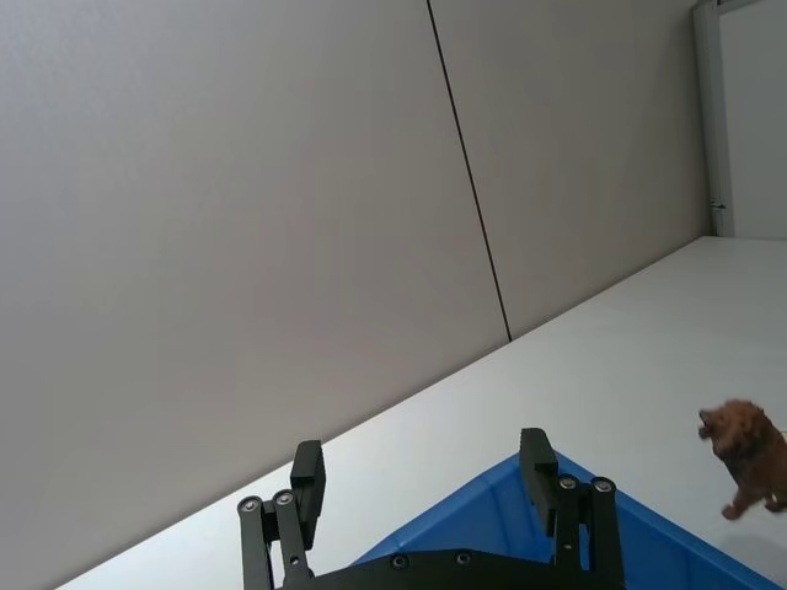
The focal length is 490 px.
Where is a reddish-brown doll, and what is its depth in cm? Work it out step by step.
Position in the image: (747, 452)
Opposite edges: (731, 399), (761, 500)
Size in the image = sqrt((761 - 731)^2 + (500 - 399)^2) = 105 px
Real size: about 5.3 cm
Distance from the camera = focal length * real size / size in the image = 490 * 5.3 / 105 = 24.7 cm
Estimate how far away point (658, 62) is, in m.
0.70
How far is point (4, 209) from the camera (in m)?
0.40
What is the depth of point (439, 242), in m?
0.60
